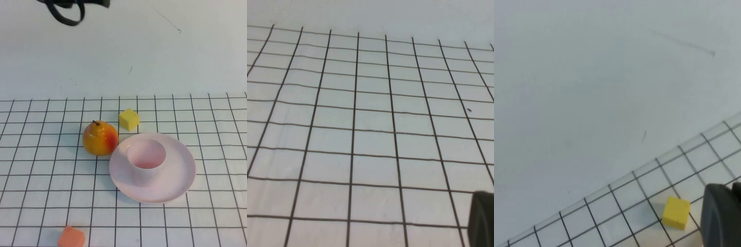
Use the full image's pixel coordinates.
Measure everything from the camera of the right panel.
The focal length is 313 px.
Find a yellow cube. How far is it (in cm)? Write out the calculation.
Position in the image: (675, 213)
Opposite edges: (672, 227), (680, 198)
Size in pixels = √((680 - 672)² + (227 - 198)²) = 30 px
True size ≈ 4.8 cm
Depth = focal length · true size / size in pixels = 313 · 4.8 / 30 = 50.1 cm
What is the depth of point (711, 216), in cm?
10.5
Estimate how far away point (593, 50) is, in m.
0.334
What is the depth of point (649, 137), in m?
0.505
